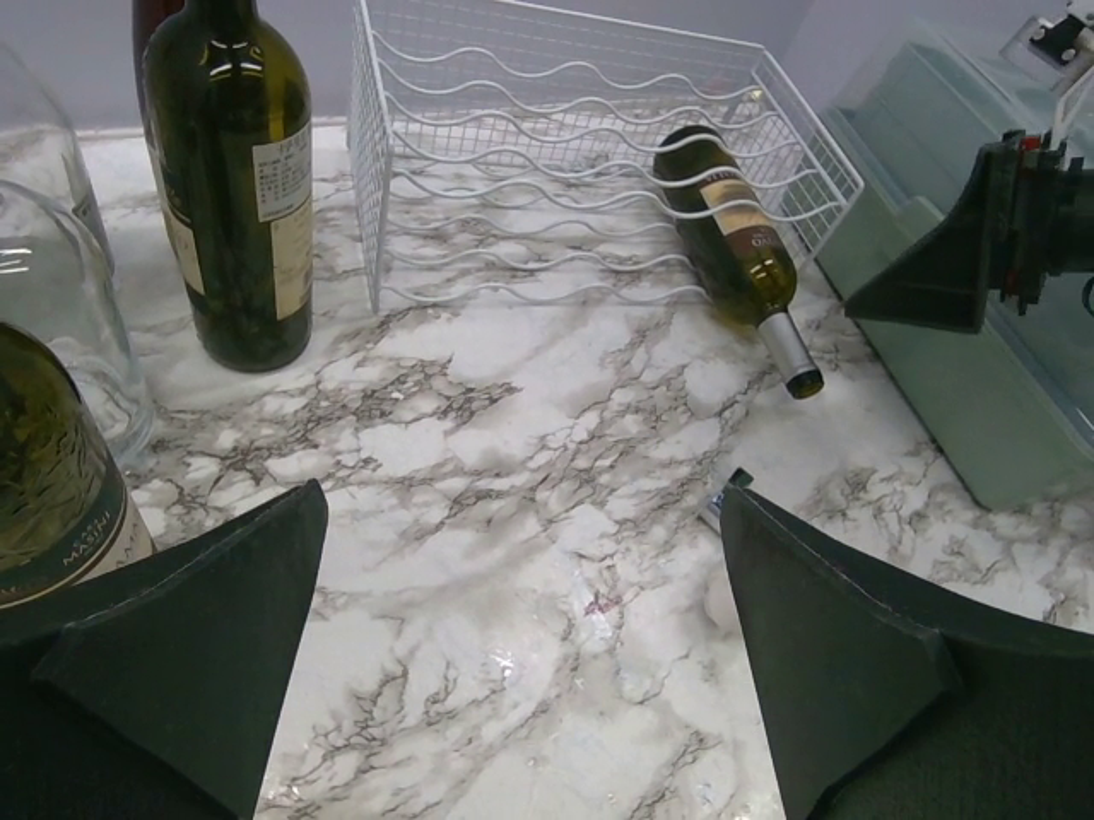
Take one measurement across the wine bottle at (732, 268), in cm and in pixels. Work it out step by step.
True size ≈ 7.3 cm
Edge pixels: (703, 284), (782, 244)
Apparent size = sqrt((782 - 703)^2 + (284 - 244)^2) = 89 px
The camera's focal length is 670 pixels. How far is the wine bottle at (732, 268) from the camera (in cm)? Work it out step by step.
Distance from the camera = focal length * true size / apparent size = 670 * 7.3 / 89 = 55.0 cm
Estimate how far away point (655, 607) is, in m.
0.434
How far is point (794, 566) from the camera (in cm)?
10.6
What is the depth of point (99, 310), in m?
0.322
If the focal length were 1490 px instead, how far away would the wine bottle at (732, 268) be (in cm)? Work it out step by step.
Distance from the camera = focal length * true size / apparent size = 1490 * 7.3 / 89 = 122.2 cm
